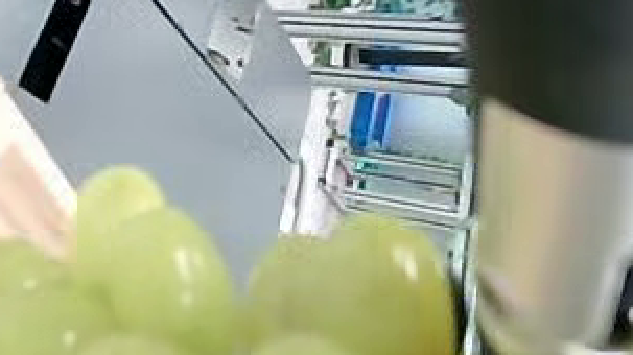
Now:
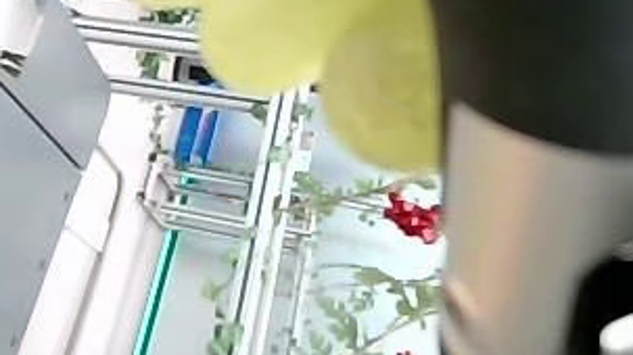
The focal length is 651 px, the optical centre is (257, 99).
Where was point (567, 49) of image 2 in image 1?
on the gripper
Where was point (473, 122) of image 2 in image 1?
on the gripper
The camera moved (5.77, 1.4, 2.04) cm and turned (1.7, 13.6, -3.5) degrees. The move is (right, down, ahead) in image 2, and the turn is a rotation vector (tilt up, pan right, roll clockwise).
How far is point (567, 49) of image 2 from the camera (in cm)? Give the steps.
In image 1: it moves with the camera, so can't triangulate
Depth: about 5.8 cm
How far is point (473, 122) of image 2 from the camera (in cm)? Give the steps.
In image 1: it moves with the camera, so can't triangulate
Depth: about 6.7 cm
